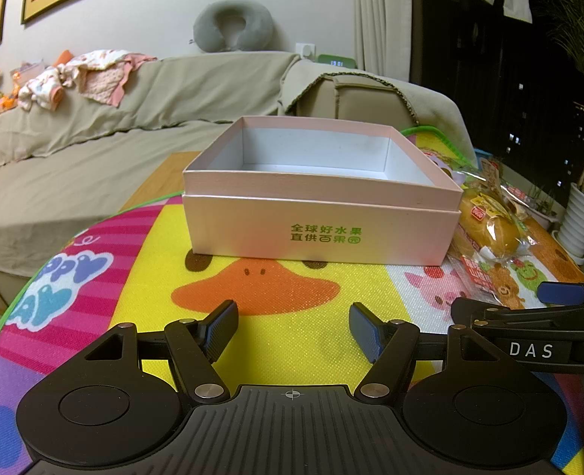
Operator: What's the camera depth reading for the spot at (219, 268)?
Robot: About 0.187 m
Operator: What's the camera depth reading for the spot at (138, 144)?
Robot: About 0.696 m
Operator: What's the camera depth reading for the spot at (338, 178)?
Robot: About 0.153 m
